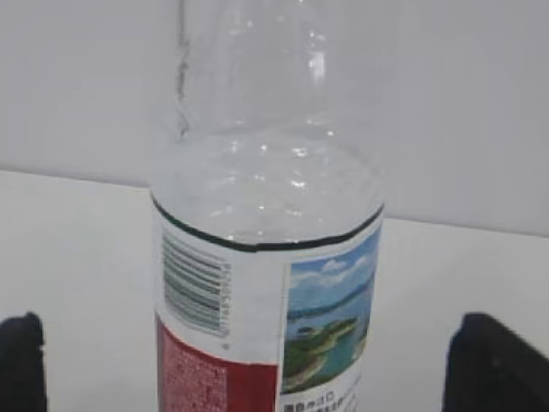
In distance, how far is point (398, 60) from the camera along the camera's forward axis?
1.263 feet

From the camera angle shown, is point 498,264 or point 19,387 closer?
point 19,387

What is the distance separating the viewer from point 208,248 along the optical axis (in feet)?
0.55

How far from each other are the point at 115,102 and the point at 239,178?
0.28 meters

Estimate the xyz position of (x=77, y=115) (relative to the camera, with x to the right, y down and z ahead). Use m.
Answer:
(-0.120, -0.055, 0.431)

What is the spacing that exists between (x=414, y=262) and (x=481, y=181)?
72mm

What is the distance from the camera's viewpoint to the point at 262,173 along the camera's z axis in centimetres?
16.3

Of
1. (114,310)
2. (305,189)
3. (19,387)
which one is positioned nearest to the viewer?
(19,387)

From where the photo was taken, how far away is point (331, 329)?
183 millimetres

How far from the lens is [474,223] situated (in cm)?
41.9

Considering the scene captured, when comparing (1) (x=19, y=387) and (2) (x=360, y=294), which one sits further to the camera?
(2) (x=360, y=294)

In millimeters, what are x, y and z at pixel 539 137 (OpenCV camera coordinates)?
(143, -37, 394)

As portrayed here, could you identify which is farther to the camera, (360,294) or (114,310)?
(114,310)

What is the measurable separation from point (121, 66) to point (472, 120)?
0.658ft

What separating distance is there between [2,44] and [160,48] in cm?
9.7

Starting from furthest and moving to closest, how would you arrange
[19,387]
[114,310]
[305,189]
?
[114,310] > [305,189] > [19,387]

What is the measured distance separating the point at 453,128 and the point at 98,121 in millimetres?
209

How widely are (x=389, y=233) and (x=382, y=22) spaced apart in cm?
11.4

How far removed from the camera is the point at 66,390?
28.5cm

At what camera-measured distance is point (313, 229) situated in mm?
166

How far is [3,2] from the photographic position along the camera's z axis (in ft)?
1.32

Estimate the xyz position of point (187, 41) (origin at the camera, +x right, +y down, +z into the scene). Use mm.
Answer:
(-49, -93, 398)

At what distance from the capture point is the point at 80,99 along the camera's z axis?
42.5 centimetres
